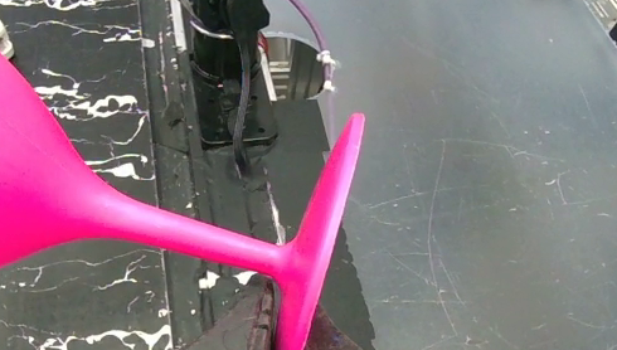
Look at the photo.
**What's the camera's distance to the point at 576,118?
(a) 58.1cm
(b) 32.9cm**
a

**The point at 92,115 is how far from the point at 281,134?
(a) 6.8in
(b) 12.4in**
a

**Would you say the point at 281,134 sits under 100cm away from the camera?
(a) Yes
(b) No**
a

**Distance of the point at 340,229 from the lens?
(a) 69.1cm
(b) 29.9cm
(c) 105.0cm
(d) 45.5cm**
d

